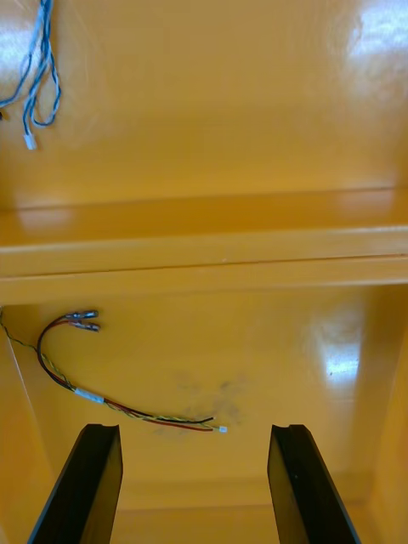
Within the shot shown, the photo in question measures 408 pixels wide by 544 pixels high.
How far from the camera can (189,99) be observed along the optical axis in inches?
7.39

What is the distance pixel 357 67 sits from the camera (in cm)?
18.3

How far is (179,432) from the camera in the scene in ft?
0.942

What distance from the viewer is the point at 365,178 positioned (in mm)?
206

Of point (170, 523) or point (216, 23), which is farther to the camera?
point (170, 523)

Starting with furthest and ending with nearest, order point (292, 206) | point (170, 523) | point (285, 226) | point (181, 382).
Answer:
point (170, 523) → point (181, 382) → point (292, 206) → point (285, 226)

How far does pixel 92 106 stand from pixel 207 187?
80mm

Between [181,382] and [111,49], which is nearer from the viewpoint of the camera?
[111,49]

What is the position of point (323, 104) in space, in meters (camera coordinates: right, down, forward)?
(0.072, -0.095, 0.190)

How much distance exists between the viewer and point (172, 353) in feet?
0.836

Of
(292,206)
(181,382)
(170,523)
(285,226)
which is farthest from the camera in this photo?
(170,523)

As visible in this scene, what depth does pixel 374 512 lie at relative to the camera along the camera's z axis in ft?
1.036

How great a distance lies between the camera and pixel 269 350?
0.838ft

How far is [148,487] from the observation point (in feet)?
1.032

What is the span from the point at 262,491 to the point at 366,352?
17.5cm

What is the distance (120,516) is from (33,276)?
29.0 cm

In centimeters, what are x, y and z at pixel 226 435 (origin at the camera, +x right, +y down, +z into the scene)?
(2.6, 14.2, 28.9)

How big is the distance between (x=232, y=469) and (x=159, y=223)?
0.251 meters

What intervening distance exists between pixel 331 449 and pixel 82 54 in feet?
1.156

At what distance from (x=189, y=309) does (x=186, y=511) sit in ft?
0.741

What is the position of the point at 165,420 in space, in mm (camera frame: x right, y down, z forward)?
(-26, 125, 281)

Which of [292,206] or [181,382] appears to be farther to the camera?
[181,382]

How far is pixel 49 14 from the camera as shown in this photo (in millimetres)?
170
